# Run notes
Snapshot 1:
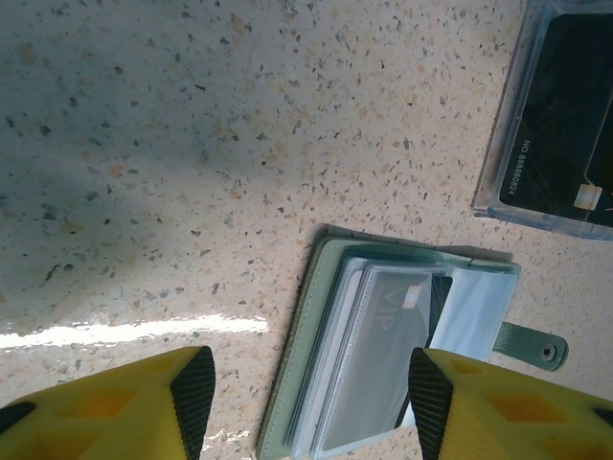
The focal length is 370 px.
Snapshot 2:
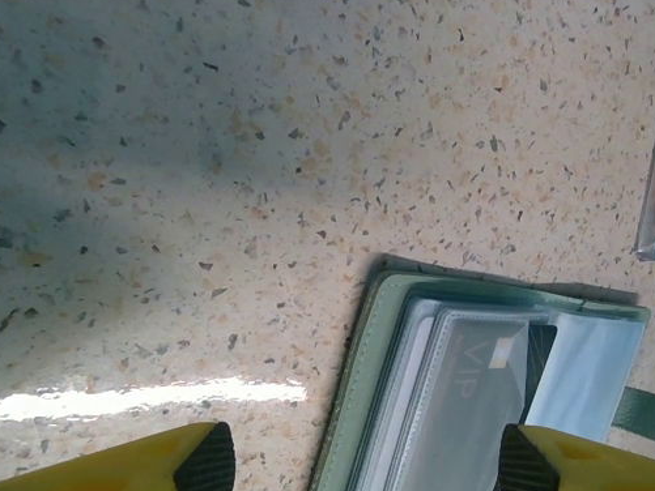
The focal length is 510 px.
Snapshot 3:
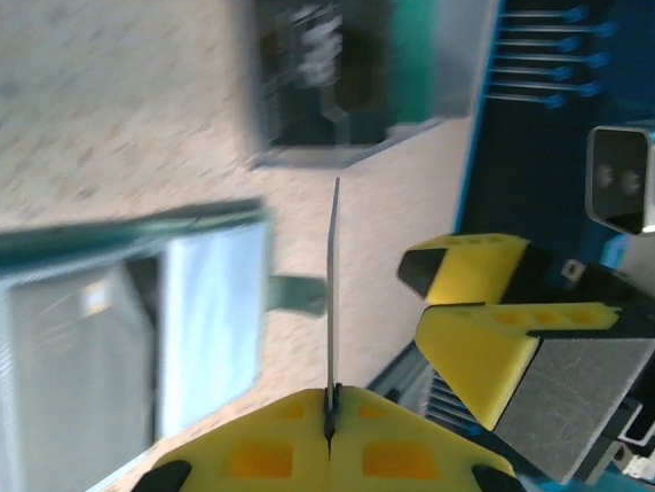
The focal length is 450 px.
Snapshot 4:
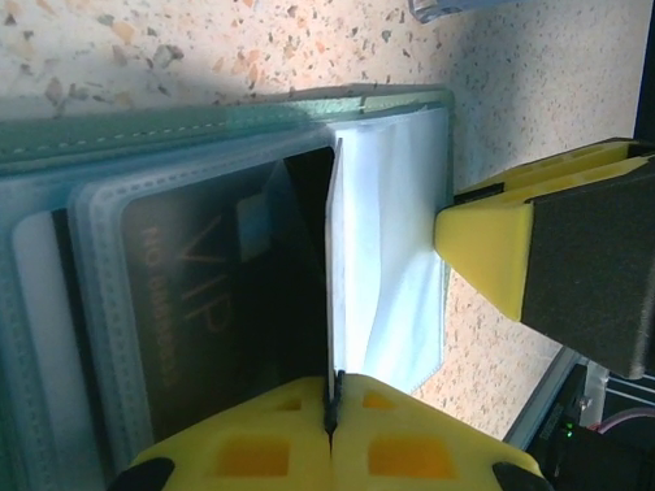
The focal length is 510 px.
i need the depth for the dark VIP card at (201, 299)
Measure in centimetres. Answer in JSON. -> {"answer_cm": 9.8}
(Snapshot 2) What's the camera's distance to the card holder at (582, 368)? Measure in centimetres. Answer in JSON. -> {"answer_cm": 19.5}
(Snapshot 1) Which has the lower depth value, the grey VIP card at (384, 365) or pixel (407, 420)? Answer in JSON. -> {"answer": "grey VIP card at (384, 365)"}
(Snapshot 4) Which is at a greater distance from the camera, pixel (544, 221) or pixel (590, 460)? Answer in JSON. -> {"answer": "pixel (590, 460)"}
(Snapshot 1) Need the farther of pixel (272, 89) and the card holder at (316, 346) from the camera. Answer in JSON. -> {"answer": "card holder at (316, 346)"}
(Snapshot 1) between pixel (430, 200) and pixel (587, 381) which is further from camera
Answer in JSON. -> {"answer": "pixel (587, 381)"}
